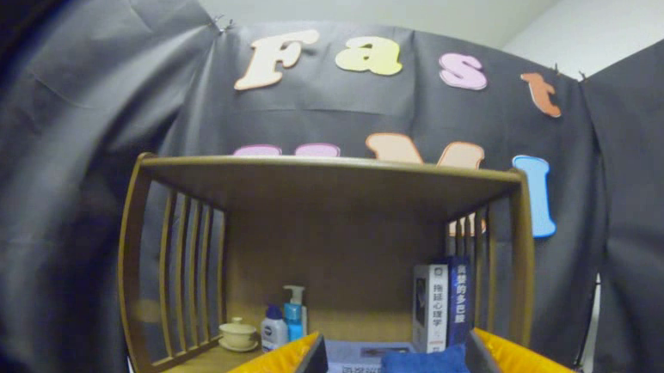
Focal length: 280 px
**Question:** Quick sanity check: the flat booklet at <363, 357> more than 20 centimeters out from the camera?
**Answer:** Yes.

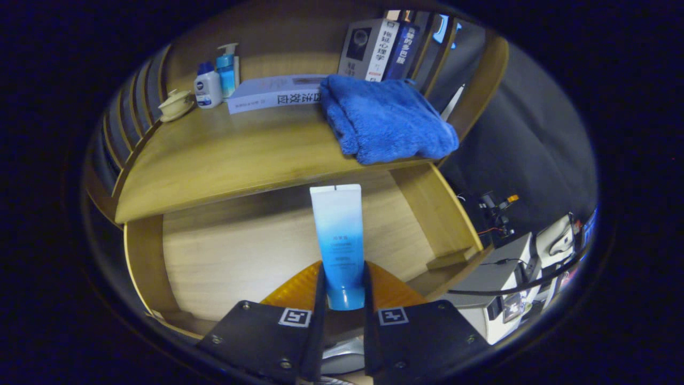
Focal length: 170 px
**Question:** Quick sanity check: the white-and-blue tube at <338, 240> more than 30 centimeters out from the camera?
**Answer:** No.

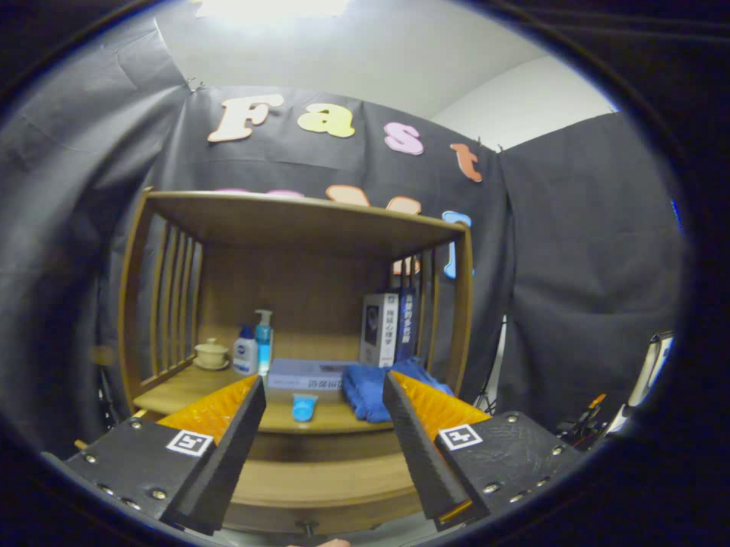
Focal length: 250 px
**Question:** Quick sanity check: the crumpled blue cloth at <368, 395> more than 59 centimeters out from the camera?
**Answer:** No.

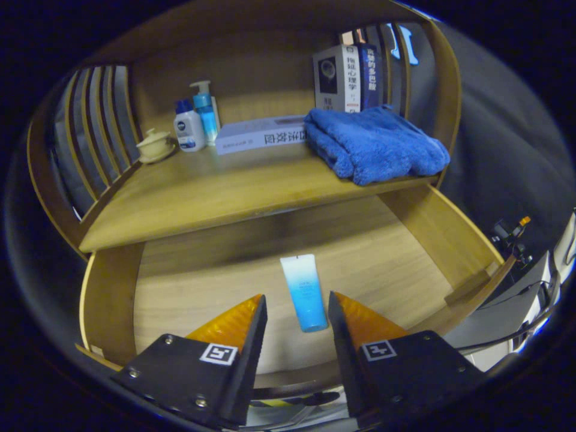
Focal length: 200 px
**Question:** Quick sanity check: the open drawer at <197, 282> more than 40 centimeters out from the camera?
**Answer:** No.

